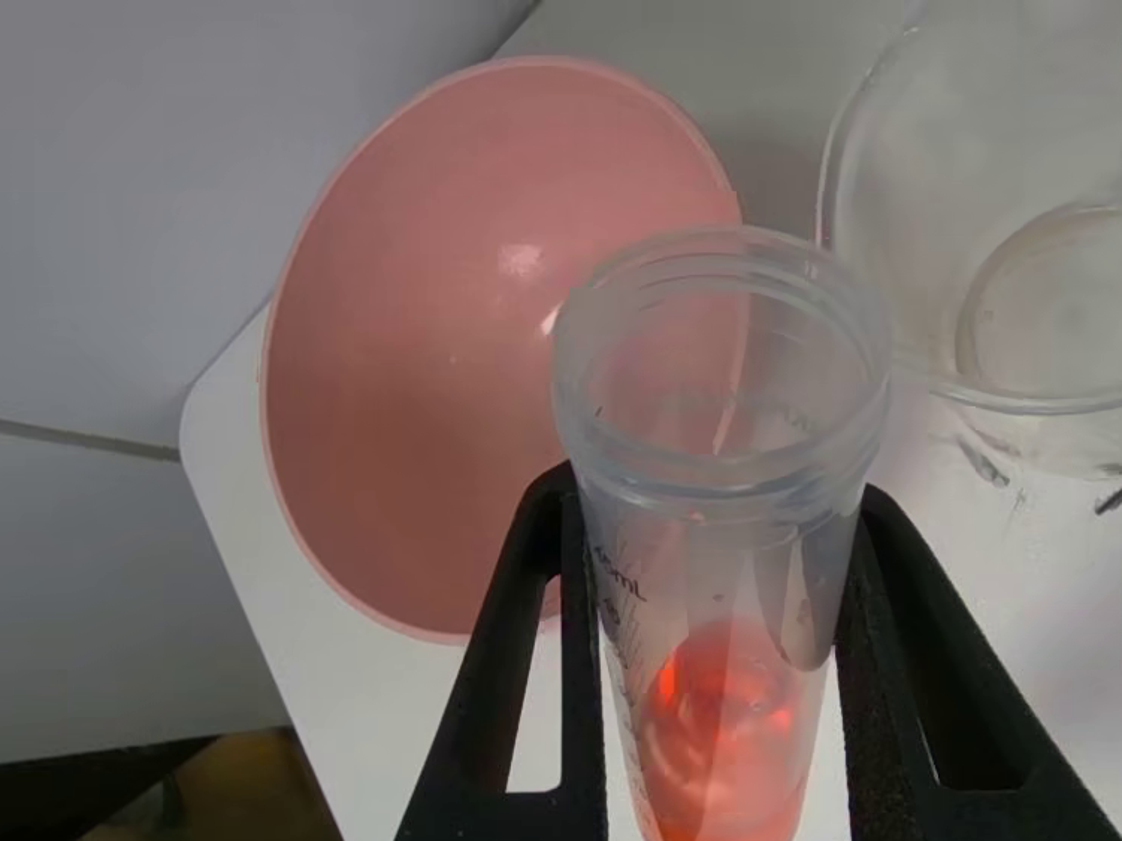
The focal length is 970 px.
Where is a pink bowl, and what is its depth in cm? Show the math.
Position in the image: (538, 162)
Endpoints: (304, 550), (618, 72)
Apparent size = √((618 - 304)² + (550 - 72)²) = 572 px
True size ≈ 14.8 cm
Distance from the camera = focal length × true size / apparent size = 970 × 14.8 / 572 = 25.1 cm
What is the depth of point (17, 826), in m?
0.814
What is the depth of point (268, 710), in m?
0.885
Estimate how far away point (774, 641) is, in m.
0.112
